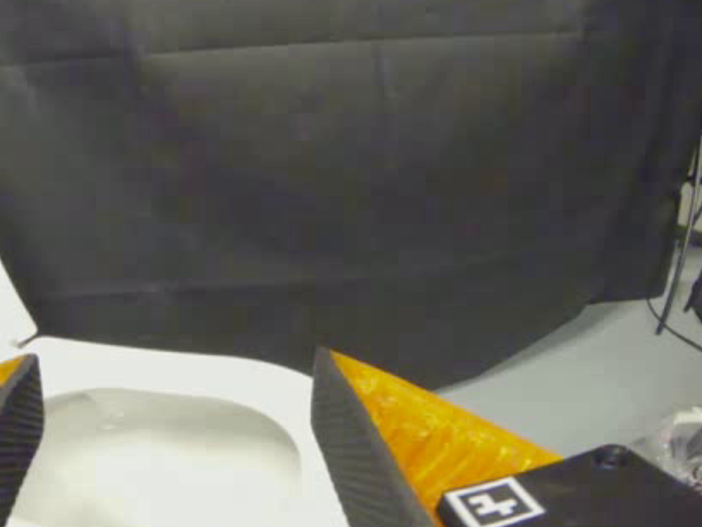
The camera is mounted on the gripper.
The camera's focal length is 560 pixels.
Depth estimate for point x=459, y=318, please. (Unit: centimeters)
Roughly 90.6 centimeters
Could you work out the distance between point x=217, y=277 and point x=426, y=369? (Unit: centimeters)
Roughly 41.0 centimeters
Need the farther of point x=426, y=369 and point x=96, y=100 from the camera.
Point x=426, y=369
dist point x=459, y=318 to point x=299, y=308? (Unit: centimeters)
Roughly 26.8 centimeters
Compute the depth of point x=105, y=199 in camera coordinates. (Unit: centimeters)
Roughly 67.7 centimeters
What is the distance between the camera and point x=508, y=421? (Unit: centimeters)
Roughly 89.9 centimeters
